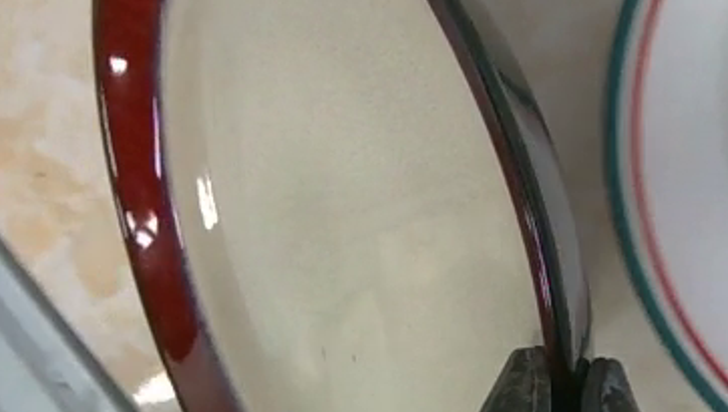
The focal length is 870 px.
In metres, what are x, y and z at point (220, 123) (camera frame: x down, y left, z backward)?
(-0.020, 0.034, -0.235)

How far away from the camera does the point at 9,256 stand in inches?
13.46

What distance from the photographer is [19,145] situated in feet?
1.087

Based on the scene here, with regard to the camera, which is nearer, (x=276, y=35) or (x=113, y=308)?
(x=276, y=35)

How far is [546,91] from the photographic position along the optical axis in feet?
0.780

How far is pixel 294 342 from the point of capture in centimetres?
23.6

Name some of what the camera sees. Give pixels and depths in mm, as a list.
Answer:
- round dark-red-rimmed plate (342, 185): 201 mm

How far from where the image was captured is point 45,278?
33.2cm

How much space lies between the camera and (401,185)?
18.3 cm

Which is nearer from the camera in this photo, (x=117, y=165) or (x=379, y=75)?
(x=379, y=75)

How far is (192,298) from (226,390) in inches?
1.12

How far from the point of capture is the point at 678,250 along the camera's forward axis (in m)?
0.208

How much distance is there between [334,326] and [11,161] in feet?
0.542

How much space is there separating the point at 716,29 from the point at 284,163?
110 millimetres

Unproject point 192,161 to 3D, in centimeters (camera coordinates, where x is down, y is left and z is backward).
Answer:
(-1.1, 4.4, -25.1)

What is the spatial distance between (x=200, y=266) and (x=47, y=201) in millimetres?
90

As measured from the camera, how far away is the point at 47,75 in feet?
1.056

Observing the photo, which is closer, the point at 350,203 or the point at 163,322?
the point at 350,203
